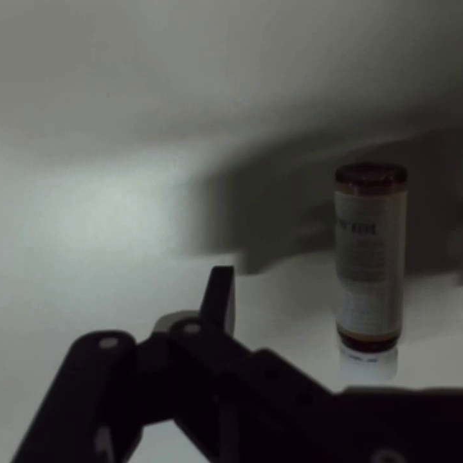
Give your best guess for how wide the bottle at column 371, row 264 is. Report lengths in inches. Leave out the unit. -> 0.9
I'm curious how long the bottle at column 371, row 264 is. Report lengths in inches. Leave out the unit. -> 2.7
